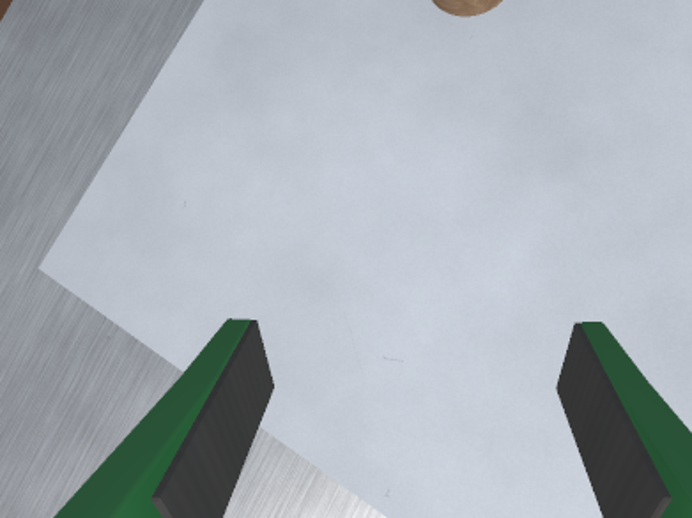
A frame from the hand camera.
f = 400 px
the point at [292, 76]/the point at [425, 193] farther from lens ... The point at [292, 76]
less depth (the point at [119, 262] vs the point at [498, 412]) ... The point at [498, 412]
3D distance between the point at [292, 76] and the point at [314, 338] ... 9.2 cm
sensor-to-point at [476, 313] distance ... 11.7 cm
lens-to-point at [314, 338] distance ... 13.4 cm
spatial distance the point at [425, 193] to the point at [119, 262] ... 11.2 cm
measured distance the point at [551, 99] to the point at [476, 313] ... 7.2 cm
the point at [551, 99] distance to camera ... 12.0 cm
